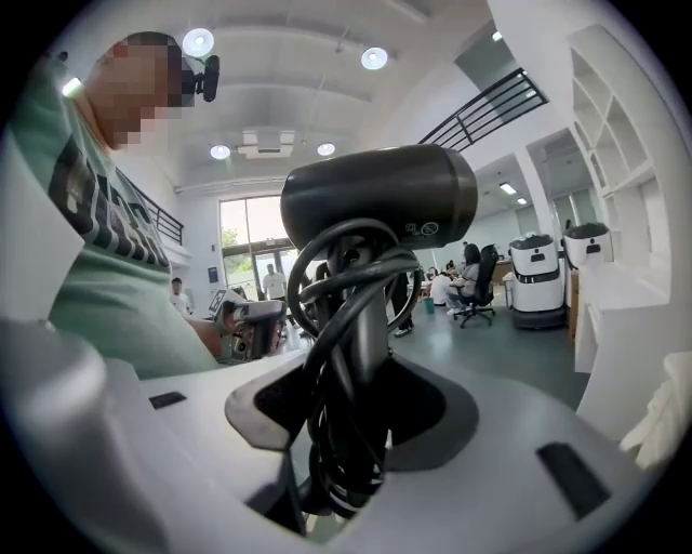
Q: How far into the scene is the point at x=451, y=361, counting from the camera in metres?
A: 1.45 m
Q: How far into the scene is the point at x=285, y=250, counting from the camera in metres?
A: 5.71 m
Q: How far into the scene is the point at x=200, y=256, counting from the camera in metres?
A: 4.25 m
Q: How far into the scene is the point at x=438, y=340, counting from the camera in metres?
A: 2.00 m
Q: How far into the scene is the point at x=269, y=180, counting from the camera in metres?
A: 5.00 m
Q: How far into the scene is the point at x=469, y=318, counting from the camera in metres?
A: 2.30 m
